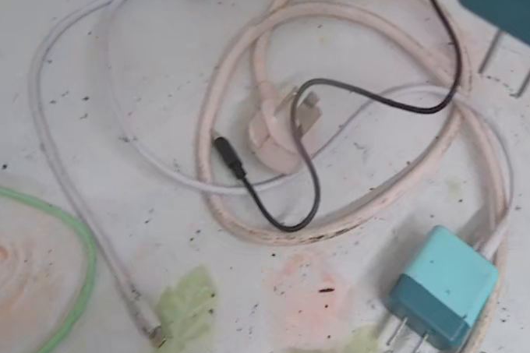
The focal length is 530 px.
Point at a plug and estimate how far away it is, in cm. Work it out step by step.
Location: (441, 291)
Edges: (416, 330), (474, 248)
Size in the image = sqrt((474 - 416)**2 + (330 - 248)**2) = 100 px
Actual size ~ 4.8 cm
Distance = focal length * actual size / size in the image = 530 * 4.8 / 100 = 25.4 cm
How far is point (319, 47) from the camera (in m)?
0.317
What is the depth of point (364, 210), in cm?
28.1
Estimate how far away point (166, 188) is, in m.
0.275
